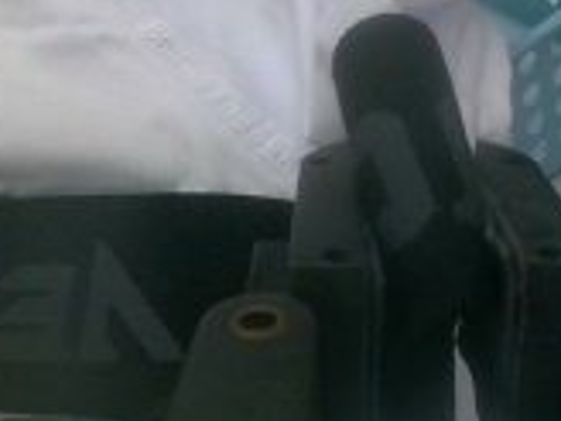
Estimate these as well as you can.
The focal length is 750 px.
far object the surface at (x=97, y=316) vs the surface at (x=487, y=367): the surface at (x=97, y=316)
more remote of the surface at (x=32, y=53) and the surface at (x=306, y=107): the surface at (x=32, y=53)
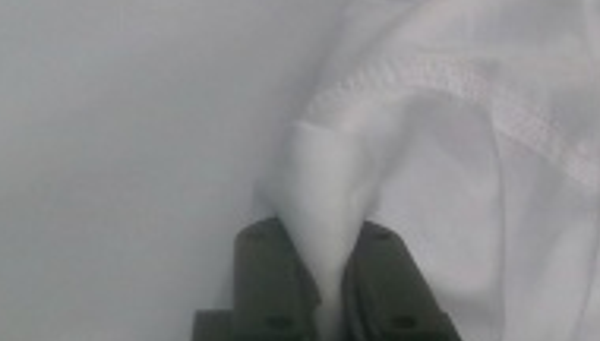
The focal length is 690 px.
far object the surface at (x=80, y=228) vs the surface at (x=270, y=244): the surface at (x=80, y=228)
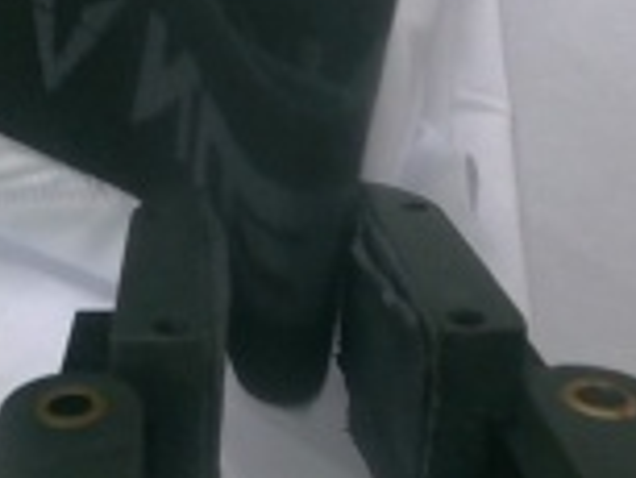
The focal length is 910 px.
far object the surface at (x=596, y=160) vs the surface at (x=451, y=309): the surface at (x=596, y=160)
